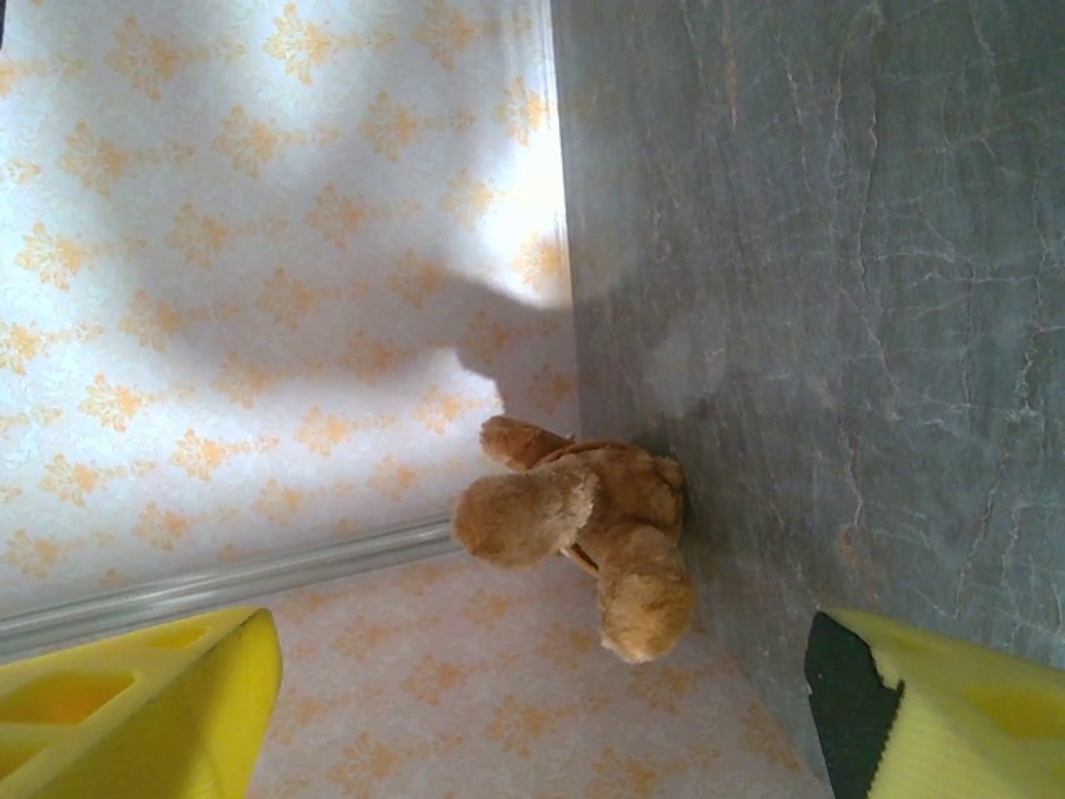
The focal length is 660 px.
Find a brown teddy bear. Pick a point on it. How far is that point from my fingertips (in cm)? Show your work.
Where the fingertips would meet: pixel (532, 643), depth ≈ 9.4 cm
Brown teddy bear: pixel (601, 503), depth ≈ 47.0 cm
Forward = object depth − fingertip depth = 47.0 − 9.4 = 37.6 cm
Right of the fingertips ≈ 5.4 cm
Down from the fingertips ≈ 3.9 cm
Total distance = √(forward² + right² + down²) = √(37.6² + 5.4² + 3.9²) = 38.2 cm
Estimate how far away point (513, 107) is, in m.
0.608
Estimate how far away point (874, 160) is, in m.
0.249
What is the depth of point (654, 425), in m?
0.531
